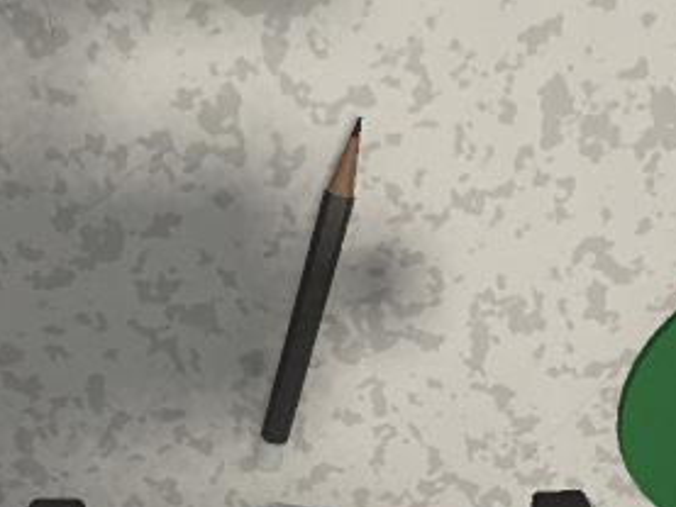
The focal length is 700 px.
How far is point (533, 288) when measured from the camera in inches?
8.13

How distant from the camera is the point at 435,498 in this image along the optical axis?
228 millimetres

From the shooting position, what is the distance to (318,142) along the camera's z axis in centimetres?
19.4

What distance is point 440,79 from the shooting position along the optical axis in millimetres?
189

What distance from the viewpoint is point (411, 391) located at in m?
0.22

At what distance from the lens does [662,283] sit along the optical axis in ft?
0.68

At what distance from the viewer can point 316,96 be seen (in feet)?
0.62

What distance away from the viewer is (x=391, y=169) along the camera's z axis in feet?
0.64
